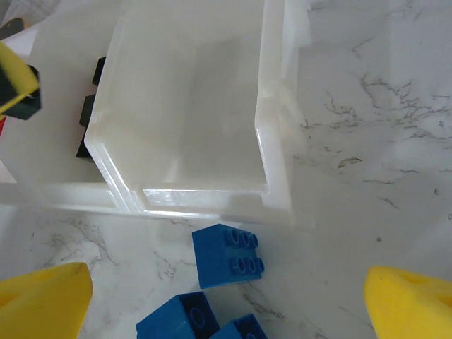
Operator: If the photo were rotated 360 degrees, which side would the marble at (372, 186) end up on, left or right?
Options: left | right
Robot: right
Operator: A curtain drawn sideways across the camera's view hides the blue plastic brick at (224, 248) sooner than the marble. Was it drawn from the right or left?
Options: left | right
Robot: left
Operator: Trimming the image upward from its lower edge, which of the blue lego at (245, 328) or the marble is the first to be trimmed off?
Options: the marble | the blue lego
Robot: the blue lego
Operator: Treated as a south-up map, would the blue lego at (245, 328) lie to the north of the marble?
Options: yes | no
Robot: yes
